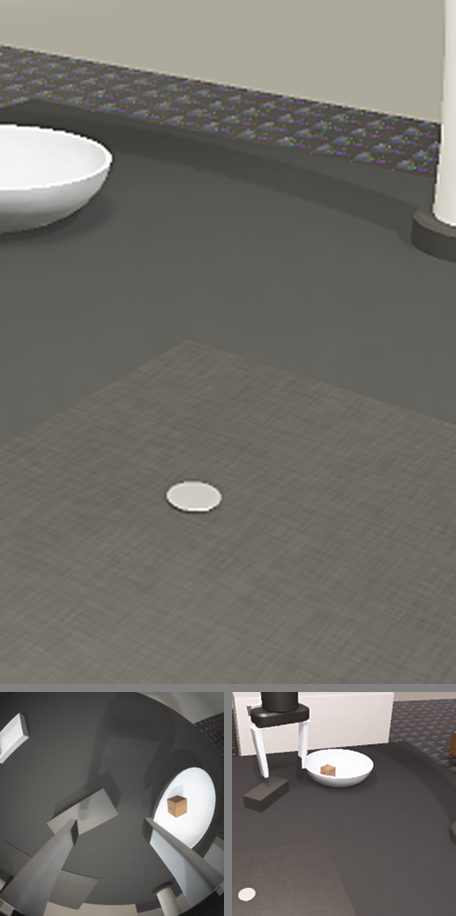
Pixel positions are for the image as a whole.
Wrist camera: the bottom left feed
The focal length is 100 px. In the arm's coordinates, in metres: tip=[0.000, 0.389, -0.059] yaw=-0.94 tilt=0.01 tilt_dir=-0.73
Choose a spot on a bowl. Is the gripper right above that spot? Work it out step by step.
Bowl: at (197, 805)
Going straight down, the gripper lands at: (109, 817)
Offset right in the picture ≈ 0.204 m
Offset up in the picture ≈ 0.007 m
Picture right, in the arm's axes = (cos(yaw), sin(yaw)) = (cos(-0.94), sin(-0.94)) = (0.590, -0.808)
Picture up, in the arm's axes = (-sin(yaw), cos(yaw)) = (0.808, 0.590)
Move = offset right × picture right + offset up × picture up = 0.204 × (0.590, -0.808) + 0.007 × (0.808, 0.590) = (0.126, -0.161) m
New position = tip + move = (0.000, 0.389) + (0.126, -0.161) = (0.126, 0.228) m
Distance to move = √(0.126² + (-0.161)²) = 0.204 m
Lined up (within 0.02 m)? 0.204 ≥ 0.02, so no
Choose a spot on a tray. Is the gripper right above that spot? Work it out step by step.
Tray: at (10, 738)
Going straight down, the gripper lands at: (109, 817)
Offset right in the picture ≈ -0.210 m
Offset up in the picture ≈ 0.157 m
Picture right, in the arm's axes = (cos(yaw), sin(yaw)) = (cos(-0.94), sin(-0.94)) = (0.590, -0.808)
Picture up, in the arm's axes = (-sin(yaw), cos(yaw)) = (0.808, 0.590)
Move = offset right × picture right + offset up × picture up = -0.210 × (0.590, -0.808) + 0.157 × (0.808, 0.590) = (0.003, 0.262) m
New position = tip + move = (0.000, 0.389) + (0.003, 0.262) = (0.003, 0.651) m
Distance to move = √(0.003² + 0.262²) = 0.262 m
Lined up (within 0.02 m)? 0.262 ≥ 0.02, so no
